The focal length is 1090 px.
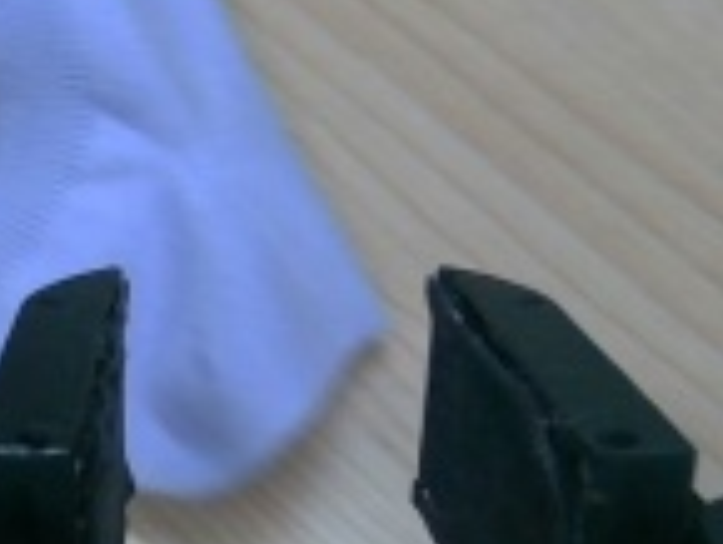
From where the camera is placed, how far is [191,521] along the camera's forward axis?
160 mm

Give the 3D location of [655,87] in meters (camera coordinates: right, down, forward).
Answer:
(0.054, -0.035, 0.215)

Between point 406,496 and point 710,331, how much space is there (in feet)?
0.193

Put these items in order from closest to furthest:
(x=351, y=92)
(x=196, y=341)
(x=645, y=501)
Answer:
(x=645, y=501), (x=196, y=341), (x=351, y=92)

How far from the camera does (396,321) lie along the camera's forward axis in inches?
7.18

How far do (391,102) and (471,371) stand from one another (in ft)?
0.401

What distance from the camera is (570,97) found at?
0.212 m

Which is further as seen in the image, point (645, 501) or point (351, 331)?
point (351, 331)

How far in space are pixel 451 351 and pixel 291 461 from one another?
7.6cm

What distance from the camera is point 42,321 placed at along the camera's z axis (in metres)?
0.089

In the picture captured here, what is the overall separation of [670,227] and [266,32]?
8.3 cm

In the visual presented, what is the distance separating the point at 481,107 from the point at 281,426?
82mm

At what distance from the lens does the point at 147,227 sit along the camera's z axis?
165 mm

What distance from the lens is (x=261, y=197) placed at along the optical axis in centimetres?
17.7

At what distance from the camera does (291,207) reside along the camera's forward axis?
17.9 centimetres

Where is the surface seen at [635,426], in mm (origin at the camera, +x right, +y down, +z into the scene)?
(18, 11, 78)

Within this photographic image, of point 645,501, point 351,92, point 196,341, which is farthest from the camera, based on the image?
point 351,92

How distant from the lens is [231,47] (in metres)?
0.195

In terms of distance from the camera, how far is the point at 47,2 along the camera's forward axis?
176 mm

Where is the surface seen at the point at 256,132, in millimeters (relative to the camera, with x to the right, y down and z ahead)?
(-18, -24, 185)

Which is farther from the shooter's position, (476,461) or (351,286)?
(351,286)

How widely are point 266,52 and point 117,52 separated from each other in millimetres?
44
